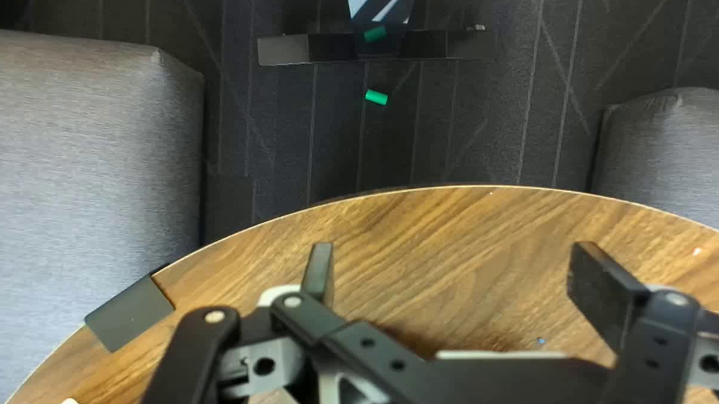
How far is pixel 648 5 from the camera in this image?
121.0 cm

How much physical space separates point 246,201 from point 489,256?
114.0 centimetres

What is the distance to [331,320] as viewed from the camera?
105mm

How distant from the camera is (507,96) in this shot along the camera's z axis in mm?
1257

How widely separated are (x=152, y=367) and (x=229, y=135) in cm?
108.5

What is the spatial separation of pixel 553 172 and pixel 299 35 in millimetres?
828

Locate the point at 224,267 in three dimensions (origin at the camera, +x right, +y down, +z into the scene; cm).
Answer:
(-8.1, 3.9, 26.6)

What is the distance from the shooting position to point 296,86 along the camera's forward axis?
1.260 meters

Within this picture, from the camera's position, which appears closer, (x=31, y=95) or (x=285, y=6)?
(x=31, y=95)

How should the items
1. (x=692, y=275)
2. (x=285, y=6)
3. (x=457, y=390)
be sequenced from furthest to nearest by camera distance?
(x=285, y=6)
(x=692, y=275)
(x=457, y=390)

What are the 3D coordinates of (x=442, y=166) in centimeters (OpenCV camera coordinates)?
(24.5, -10.6, 128.9)

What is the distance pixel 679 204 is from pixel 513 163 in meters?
0.429

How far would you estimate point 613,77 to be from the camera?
4.095 ft

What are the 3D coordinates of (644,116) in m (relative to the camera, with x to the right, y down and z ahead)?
(0.695, -0.210, 1.053)

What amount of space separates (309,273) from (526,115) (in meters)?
1.266

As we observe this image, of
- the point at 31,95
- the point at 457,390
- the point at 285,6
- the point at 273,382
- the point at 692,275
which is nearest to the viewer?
the point at 457,390

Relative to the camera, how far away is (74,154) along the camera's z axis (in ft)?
2.928

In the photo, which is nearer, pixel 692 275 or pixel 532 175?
pixel 692 275

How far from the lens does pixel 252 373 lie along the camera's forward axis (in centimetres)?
11.3

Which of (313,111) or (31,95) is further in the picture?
(313,111)

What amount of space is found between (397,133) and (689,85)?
85.8 centimetres

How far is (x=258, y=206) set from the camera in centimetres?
132.2

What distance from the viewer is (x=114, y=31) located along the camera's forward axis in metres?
1.227
